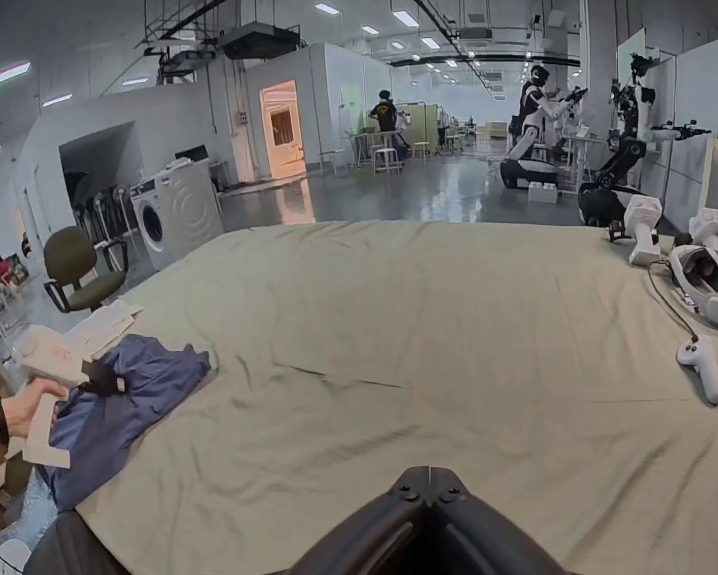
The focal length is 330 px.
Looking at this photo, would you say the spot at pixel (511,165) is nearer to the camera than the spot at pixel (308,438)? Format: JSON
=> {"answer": false}
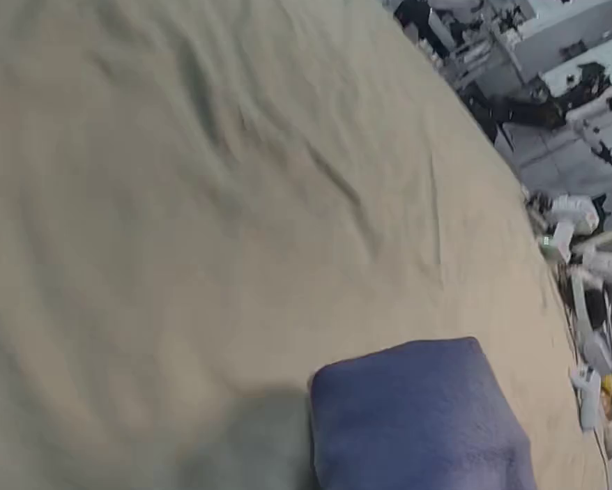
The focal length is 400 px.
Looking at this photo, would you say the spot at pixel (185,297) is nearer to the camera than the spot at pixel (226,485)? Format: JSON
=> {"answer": false}
